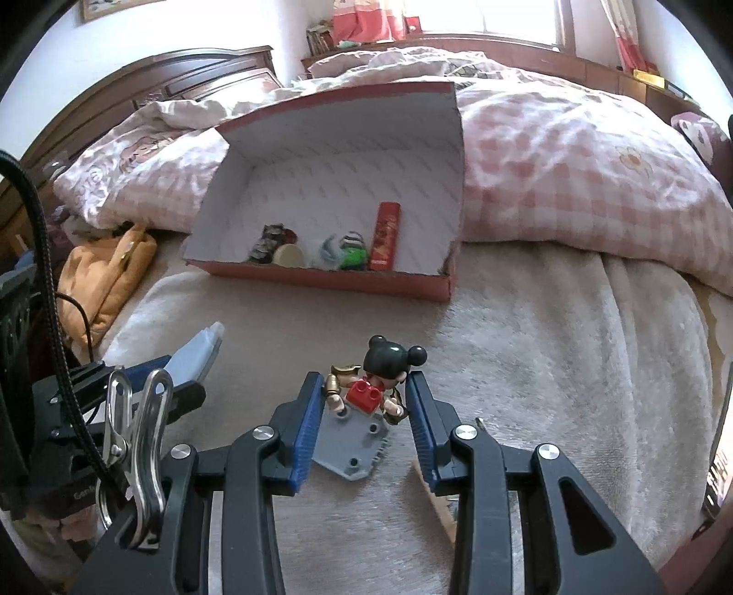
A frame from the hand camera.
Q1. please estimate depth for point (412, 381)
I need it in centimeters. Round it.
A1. About 11 centimeters

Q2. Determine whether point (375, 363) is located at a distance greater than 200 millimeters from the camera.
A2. Nope

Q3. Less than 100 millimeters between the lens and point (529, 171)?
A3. Nope

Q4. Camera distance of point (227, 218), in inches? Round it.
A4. About 12 inches

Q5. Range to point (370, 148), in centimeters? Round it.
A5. About 28 centimeters

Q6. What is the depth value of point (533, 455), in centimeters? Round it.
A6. About 7 centimeters

